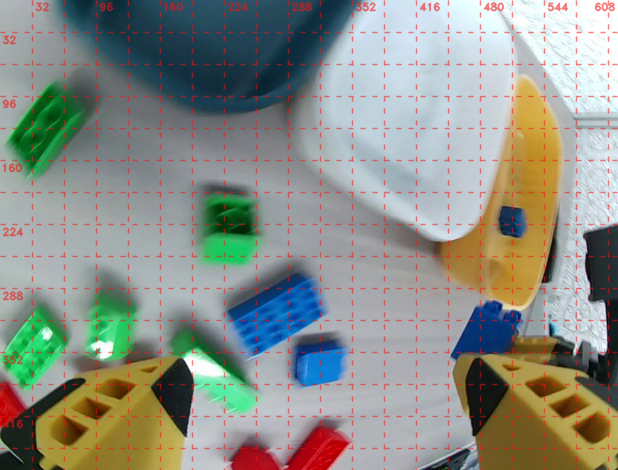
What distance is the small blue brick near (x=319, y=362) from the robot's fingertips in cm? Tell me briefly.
15.4 centimetres away.
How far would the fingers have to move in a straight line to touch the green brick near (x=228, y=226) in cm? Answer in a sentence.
I estimate 12.4 centimetres.
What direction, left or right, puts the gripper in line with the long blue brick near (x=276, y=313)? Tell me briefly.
Left, no doubt.
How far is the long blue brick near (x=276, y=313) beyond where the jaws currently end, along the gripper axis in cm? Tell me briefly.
Approx. 10.2 centimetres.
